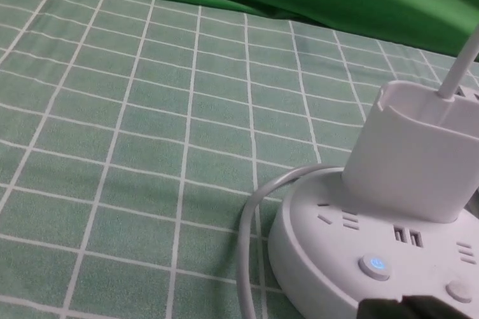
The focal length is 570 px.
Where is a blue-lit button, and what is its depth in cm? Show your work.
Pixel: (374, 267)
Opposite edges: (359, 259), (390, 274)
Span in pixels = √((390 − 359)² + (274 − 259)²) = 34 px
Physical span ≈ 1.6 cm
Depth = focal length × physical span / span in pixels = 570 × 1.6 / 34 = 26.8 cm
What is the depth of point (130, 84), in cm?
44.9
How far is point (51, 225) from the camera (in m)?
0.314
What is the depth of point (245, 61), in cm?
51.7
